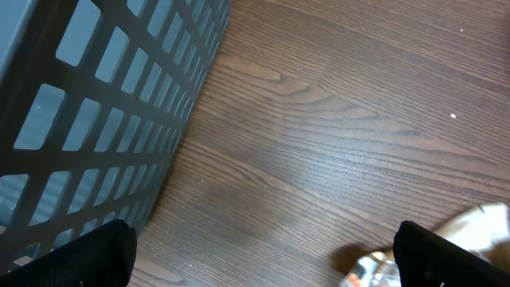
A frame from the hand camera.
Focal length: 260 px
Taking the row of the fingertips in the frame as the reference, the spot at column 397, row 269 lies below it.
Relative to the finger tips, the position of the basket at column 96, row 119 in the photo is higher.
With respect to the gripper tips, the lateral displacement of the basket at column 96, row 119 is 82 mm left.
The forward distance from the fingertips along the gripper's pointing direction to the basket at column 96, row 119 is 53 mm.
